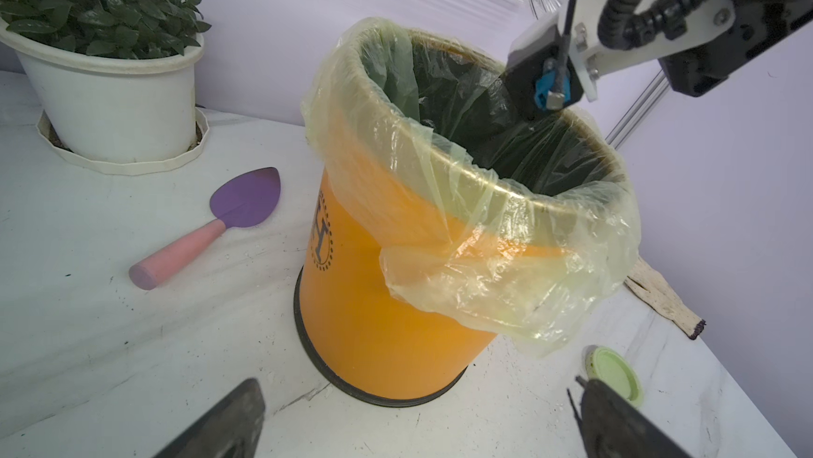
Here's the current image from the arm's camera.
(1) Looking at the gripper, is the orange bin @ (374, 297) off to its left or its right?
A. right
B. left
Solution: B
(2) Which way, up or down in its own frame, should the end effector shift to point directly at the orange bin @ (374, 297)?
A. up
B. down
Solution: B
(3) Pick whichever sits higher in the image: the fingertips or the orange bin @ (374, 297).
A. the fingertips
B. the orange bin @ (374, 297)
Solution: B
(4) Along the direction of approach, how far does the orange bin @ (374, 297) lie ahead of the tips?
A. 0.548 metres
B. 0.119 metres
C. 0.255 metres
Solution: B
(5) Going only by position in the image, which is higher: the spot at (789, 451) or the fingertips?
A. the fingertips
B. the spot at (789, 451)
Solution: A
